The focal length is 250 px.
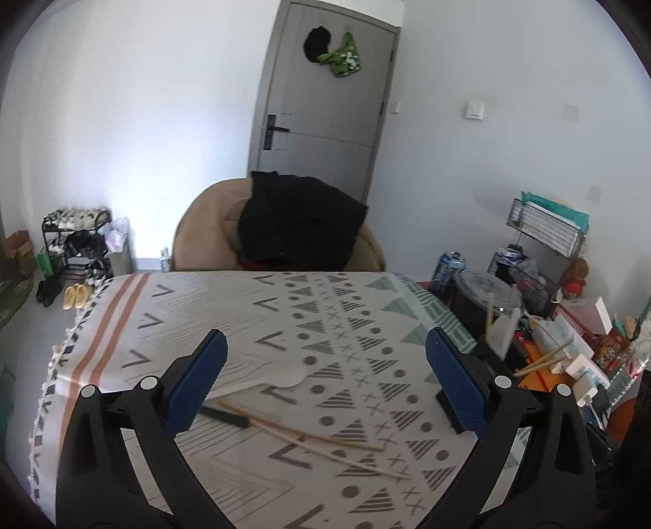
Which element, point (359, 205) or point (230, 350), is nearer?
point (230, 350)

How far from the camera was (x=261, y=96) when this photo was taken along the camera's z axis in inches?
49.74

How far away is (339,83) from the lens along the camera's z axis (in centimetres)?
135.0

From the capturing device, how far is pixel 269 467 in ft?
0.601

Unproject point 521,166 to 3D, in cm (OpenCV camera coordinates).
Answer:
(74.1, -35.7, 68.1)

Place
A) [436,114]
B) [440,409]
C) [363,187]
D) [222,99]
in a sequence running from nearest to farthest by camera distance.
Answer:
1. [440,409]
2. [436,114]
3. [222,99]
4. [363,187]

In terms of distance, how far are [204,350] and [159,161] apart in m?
1.685

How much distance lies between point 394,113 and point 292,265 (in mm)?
1442

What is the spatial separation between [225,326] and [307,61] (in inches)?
63.60

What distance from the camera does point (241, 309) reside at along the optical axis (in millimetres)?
387

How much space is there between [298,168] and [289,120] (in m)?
0.334

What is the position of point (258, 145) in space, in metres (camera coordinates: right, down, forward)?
(-0.422, -0.721, 1.422)

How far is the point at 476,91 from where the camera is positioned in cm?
80.1

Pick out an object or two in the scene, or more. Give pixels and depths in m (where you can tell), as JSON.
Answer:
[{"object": "white spoon", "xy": [285, 377], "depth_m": 0.290}, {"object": "black-handled utensil", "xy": [224, 415], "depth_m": 0.221}, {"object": "black garment", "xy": [301, 228], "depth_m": 0.557}, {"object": "charger", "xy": [586, 379]}]

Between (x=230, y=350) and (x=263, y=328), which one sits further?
(x=263, y=328)

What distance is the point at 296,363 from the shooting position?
31.3 centimetres

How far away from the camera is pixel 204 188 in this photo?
1.451 meters

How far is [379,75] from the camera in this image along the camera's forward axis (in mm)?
1378
